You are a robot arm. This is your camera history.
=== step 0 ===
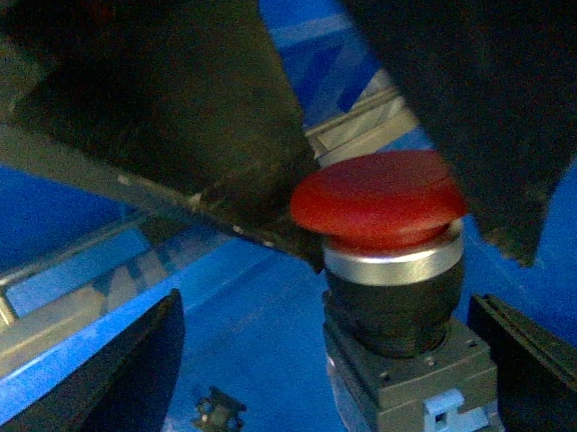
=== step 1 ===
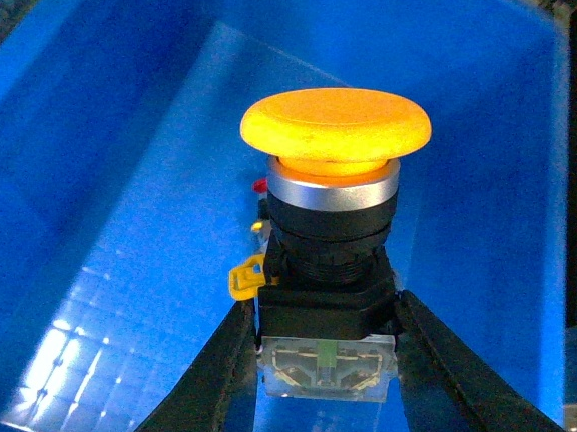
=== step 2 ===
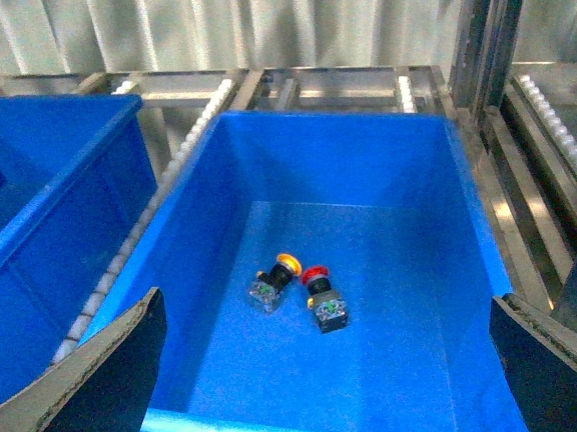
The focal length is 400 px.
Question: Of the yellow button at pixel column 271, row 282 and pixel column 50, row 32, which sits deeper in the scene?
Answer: pixel column 50, row 32

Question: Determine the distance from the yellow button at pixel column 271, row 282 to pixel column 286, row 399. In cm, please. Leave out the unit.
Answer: 14.7

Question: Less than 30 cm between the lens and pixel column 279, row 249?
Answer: no

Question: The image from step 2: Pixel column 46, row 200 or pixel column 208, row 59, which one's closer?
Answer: pixel column 46, row 200

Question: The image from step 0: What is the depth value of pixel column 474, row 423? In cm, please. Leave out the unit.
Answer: 8.3

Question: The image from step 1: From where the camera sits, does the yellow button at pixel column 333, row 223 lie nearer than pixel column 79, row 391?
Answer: yes

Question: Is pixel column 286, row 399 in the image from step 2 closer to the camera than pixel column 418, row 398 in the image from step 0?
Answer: no

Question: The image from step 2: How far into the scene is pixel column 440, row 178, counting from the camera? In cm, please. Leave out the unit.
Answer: 54.2

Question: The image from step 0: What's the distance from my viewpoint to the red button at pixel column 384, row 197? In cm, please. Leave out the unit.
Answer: 6.4

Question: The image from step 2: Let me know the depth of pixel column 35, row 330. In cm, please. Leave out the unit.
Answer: 45.7

